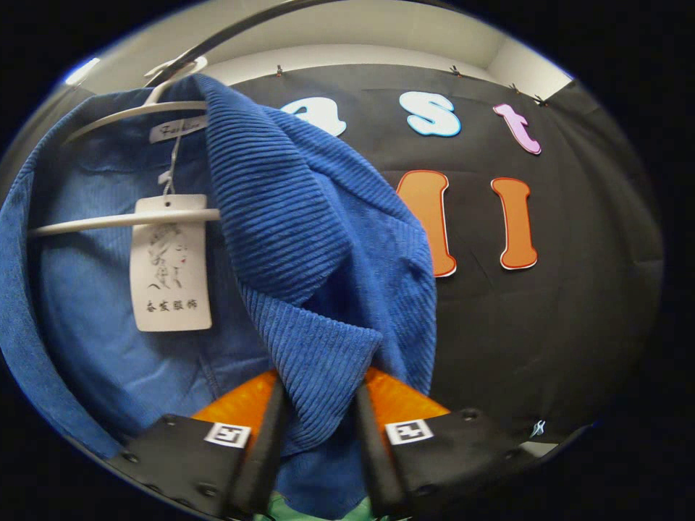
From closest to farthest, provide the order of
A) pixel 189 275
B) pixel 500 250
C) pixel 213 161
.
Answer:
1. pixel 213 161
2. pixel 189 275
3. pixel 500 250

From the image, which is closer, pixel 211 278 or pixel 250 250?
pixel 250 250

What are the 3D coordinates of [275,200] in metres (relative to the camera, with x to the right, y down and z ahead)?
(-0.030, -0.030, 0.092)

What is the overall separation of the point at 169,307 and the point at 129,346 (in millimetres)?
61

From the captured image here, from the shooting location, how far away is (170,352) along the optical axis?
0.116 metres

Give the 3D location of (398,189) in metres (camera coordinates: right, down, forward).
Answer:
(0.141, -0.213, 0.588)

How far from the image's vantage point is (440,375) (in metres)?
0.590

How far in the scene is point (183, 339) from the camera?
0.402 feet

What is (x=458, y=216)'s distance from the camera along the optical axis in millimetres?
575

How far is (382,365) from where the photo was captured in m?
0.118

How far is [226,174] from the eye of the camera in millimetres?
84

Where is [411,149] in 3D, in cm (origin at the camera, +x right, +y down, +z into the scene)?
(19.5, -36.1, 58.3)

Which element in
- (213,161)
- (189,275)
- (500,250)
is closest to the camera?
(213,161)

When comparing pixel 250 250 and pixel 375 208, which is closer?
pixel 250 250

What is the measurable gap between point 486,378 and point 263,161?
2.820ft

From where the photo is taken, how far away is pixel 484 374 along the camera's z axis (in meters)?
0.577

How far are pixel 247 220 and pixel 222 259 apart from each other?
0.063m

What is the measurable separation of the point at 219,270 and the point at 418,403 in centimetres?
14.2

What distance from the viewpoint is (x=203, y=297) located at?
120 mm

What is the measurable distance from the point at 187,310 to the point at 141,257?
0.048 metres

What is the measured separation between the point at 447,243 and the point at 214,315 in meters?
0.578

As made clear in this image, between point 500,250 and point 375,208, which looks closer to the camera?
point 375,208

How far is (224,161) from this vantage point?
3.26 inches
